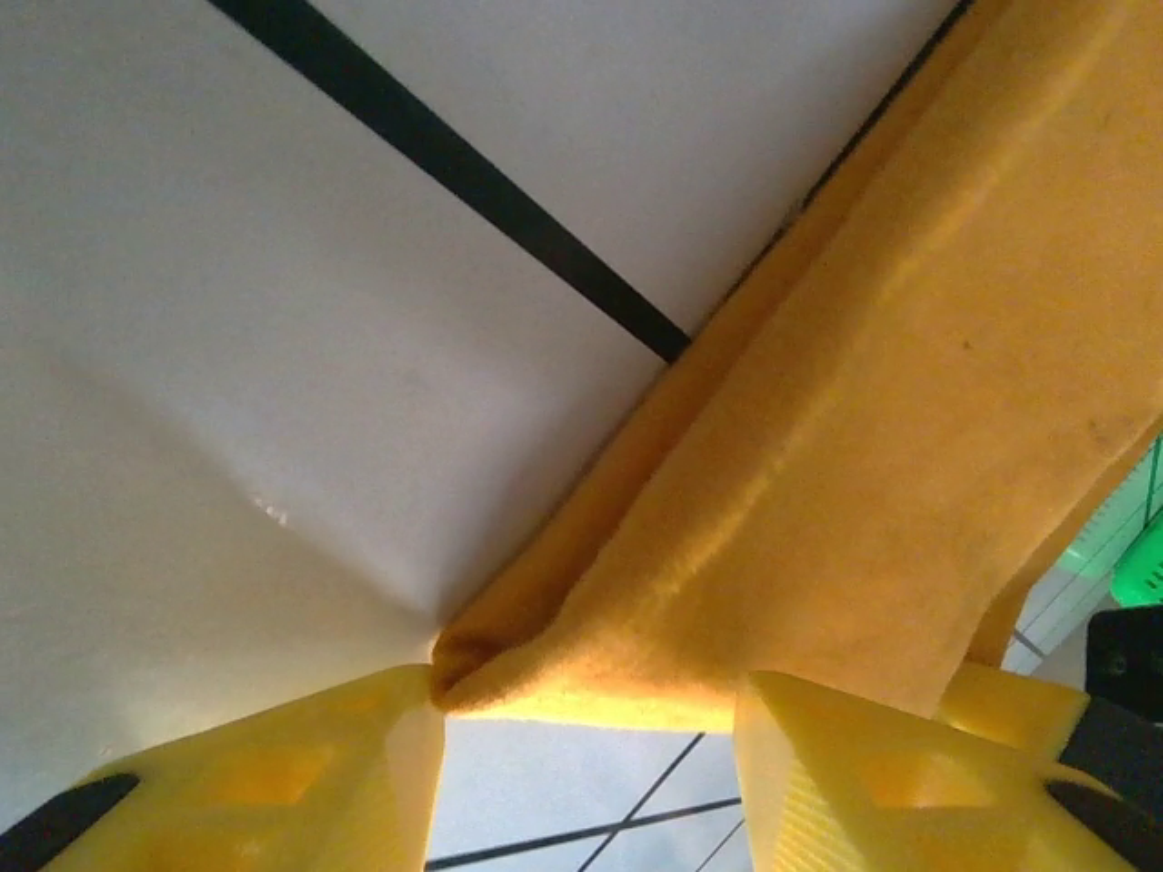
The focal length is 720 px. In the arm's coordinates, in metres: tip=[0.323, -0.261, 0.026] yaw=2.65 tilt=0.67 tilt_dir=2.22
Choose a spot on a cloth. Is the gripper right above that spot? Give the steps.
Cloth: pixel (833, 504)
Where the gripper would land: (578, 688)
Gap right in the image ≈ 0.046 m
Gap up in the image ≈ 0.009 m
Image right, in the arm's axes = (cos(yaw), sin(yaw)) = (cos(2.65), sin(2.65)) = (-0.882, 0.472)
Image up, in the arm's axes = (-sin(yaw), cos(yaw)) = (-0.472, -0.882)
Move = gap right · image right + gap up · image up = 0.046 · (-0.882, 0.472) + 0.009 · (-0.472, -0.882) = (-0.045, 0.014) m
New position = tip + move = (0.323, -0.261) + (-0.045, 0.014) = (0.278, -0.247) m
Distance to move = √((-0.045)² + 0.014²) = 0.047 m
Lined up (within 0.02 m)? 0.047 ≥ 0.02, so no
